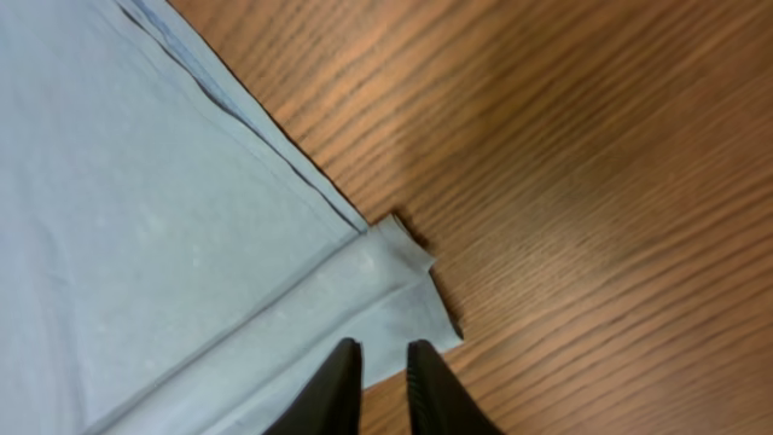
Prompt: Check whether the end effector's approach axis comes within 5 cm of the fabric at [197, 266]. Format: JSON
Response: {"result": false}

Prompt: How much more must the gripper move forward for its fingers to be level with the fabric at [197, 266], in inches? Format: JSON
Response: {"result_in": 4.5}

